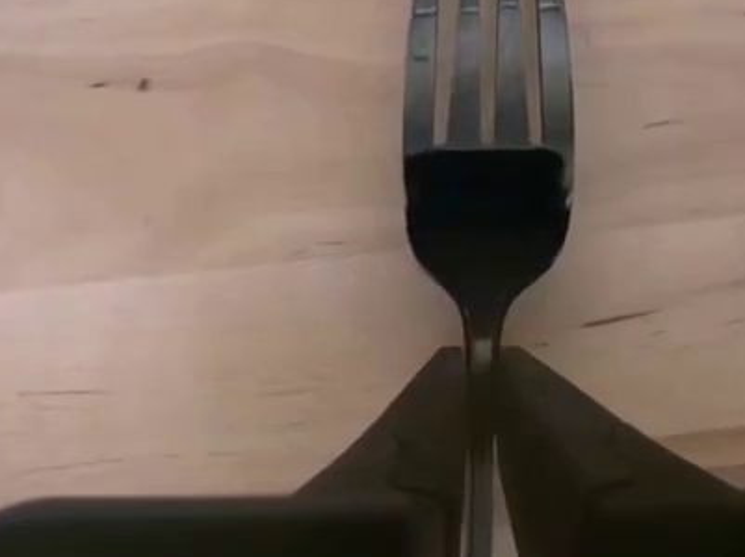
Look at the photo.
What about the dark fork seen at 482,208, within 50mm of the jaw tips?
Yes

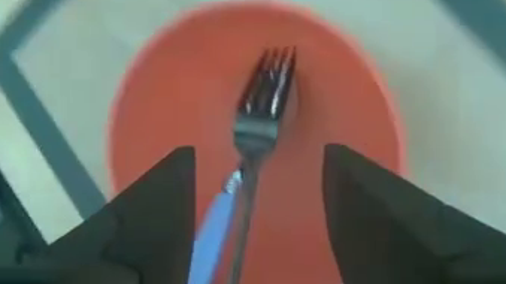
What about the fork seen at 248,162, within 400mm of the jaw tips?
Yes

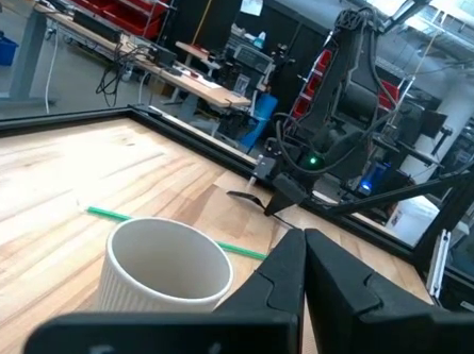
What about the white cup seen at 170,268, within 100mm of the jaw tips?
No

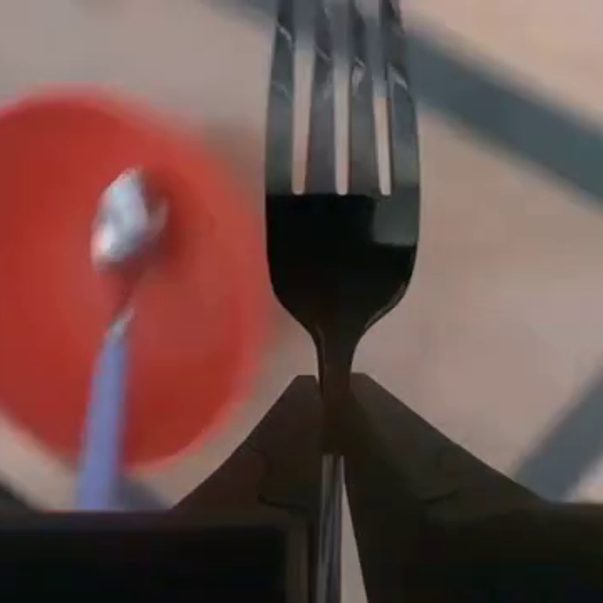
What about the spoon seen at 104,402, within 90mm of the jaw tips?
No

